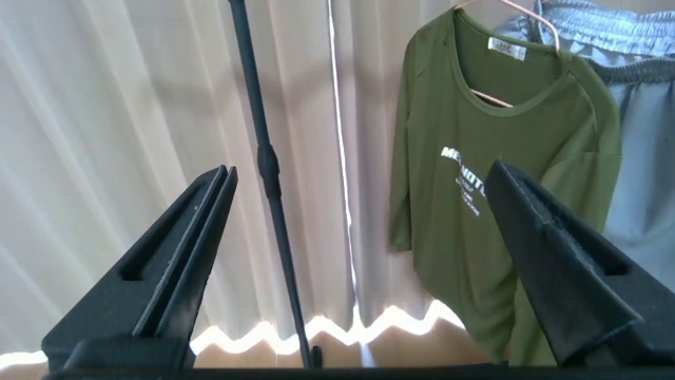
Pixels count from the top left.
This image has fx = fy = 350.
How far back from the lens is the spot at (651, 26), in centimetres? 41.1 centimeters.
What's the depth of the spot at (486, 118) in this frame, in centimetres? 44.8 centimeters.
Tell me how far into the scene the spot at (645, 132) sits, measured from the camera. (in centimetres) 40.2 centimeters.
Tell me how far into the scene the spot at (667, 155) sits, measured from the camera. (in centimetres) 40.1 centimeters.
how far apart the spot at (515, 130) and the spot at (645, 132)
(in centimetres) 15.0 centimeters.
Which is closer: the spot at (515, 130), the spot at (469, 186)? The spot at (515, 130).
Using depth, how far is the spot at (486, 118) from the spot at (644, 154), in centimetres? 18.8 centimeters.
Tell me how far into the scene the spot at (644, 154) sits, measured from the camera. (in centimetres) 41.0 centimeters.
